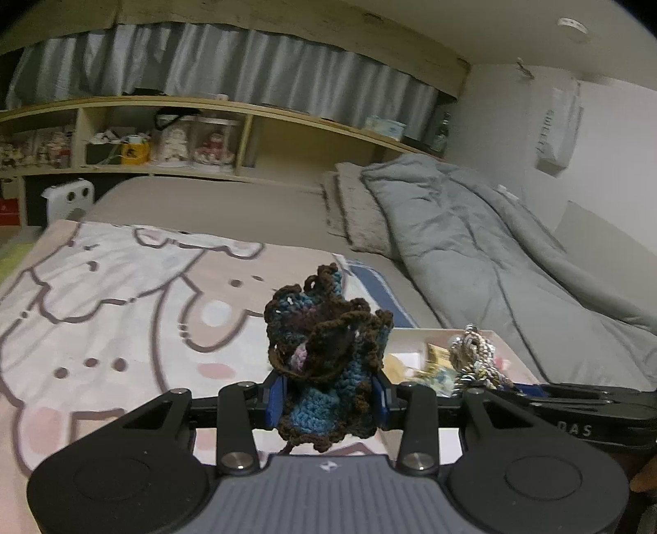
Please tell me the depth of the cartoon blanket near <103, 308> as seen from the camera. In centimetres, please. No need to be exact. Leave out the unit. 37
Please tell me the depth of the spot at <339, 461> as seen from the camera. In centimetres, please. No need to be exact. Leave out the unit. 6
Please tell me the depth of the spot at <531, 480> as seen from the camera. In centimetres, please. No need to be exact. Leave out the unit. 4
